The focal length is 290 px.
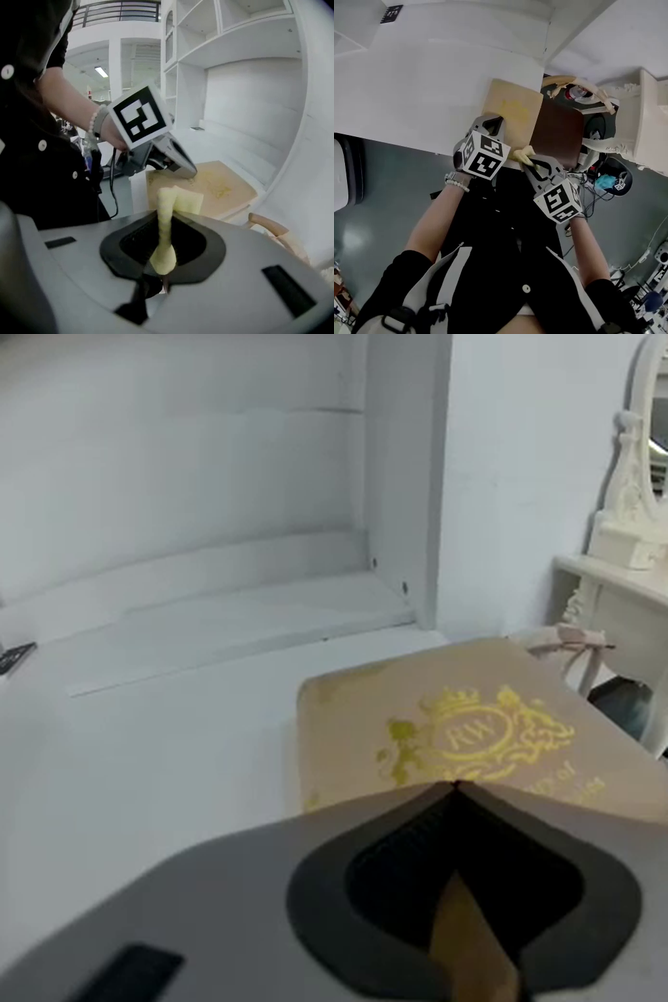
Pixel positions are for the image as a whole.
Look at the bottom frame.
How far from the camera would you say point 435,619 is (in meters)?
0.314

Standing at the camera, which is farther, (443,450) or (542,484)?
(542,484)

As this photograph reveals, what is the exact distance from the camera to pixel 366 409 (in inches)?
14.14

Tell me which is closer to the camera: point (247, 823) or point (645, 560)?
point (247, 823)

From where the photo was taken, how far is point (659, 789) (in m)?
0.079

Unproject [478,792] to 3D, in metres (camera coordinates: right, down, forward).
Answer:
(0.049, 0.047, 0.093)

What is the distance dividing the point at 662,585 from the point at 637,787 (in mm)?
682

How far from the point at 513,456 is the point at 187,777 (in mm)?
712

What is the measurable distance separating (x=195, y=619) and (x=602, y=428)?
99.1cm

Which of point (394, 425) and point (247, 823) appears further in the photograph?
point (394, 425)

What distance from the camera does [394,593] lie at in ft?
1.273

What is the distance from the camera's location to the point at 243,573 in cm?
46.7

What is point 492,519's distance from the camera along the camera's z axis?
0.503 metres

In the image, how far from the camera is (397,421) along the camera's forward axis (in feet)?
0.887

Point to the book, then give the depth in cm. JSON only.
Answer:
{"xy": [443, 722], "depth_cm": 14.2}

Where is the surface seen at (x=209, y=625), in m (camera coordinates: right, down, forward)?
(-0.156, -0.050, 0.373)

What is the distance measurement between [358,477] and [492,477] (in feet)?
0.925

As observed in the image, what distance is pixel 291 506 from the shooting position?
44.3cm
